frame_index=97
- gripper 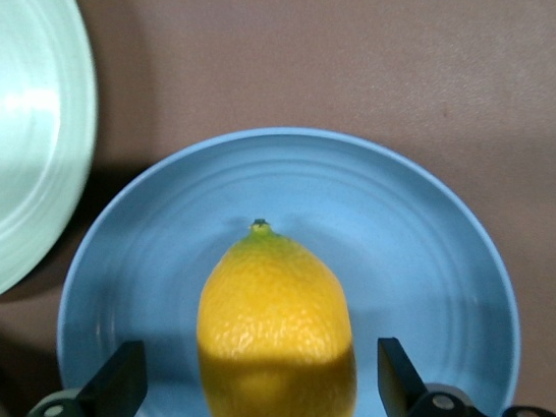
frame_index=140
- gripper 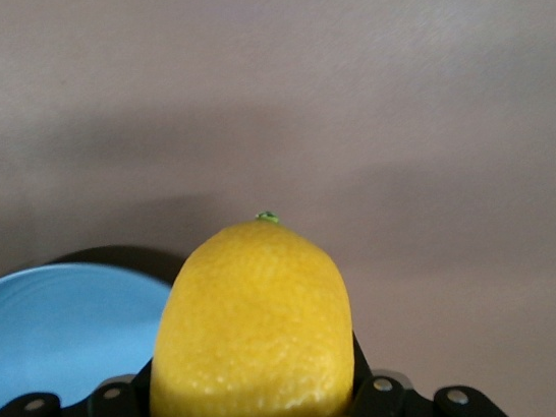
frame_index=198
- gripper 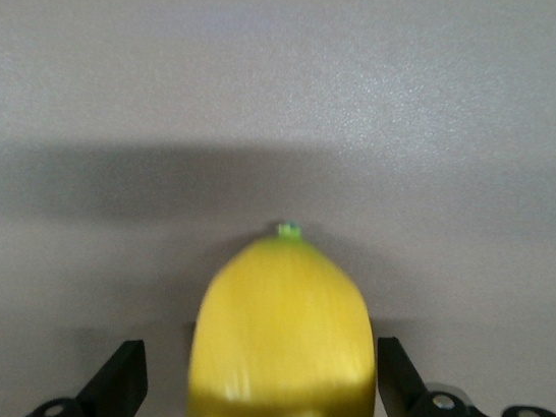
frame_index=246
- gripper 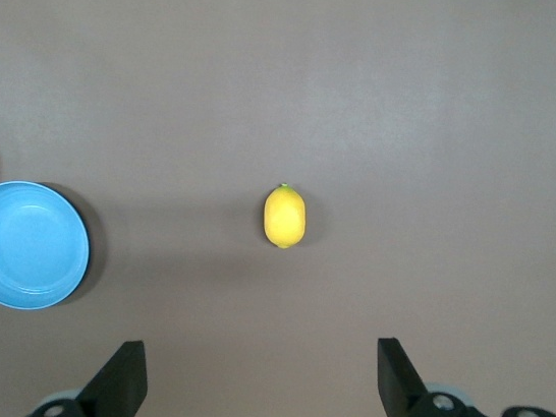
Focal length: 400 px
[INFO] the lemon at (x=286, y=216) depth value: 54.0 cm
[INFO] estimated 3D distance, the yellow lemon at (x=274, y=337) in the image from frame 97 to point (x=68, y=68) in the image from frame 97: 13.3 cm
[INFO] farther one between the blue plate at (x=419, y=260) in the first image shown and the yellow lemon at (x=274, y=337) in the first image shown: the blue plate
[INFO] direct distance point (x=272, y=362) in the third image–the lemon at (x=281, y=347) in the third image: 0.5 cm
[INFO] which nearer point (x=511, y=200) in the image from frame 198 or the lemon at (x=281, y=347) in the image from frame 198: the lemon at (x=281, y=347) in the image from frame 198
